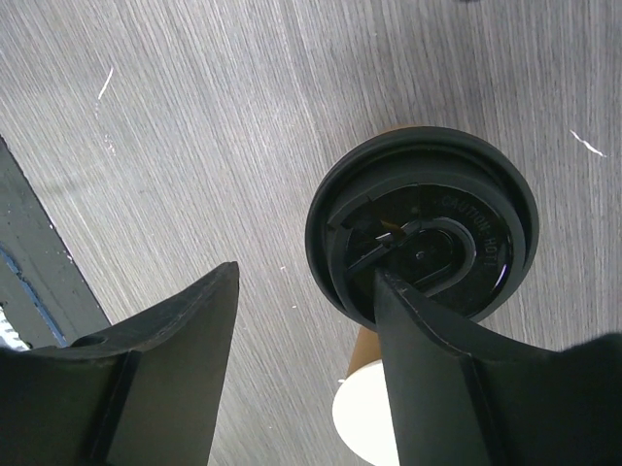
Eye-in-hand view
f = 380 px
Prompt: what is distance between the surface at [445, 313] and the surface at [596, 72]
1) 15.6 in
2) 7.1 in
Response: 2)

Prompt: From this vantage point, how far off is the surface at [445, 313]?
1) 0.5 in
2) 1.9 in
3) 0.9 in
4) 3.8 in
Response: 4)

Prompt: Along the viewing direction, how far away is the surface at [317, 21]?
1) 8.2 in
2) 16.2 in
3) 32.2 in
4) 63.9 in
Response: 1)

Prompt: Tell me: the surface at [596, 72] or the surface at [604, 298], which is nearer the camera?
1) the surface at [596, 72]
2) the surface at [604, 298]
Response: 1)

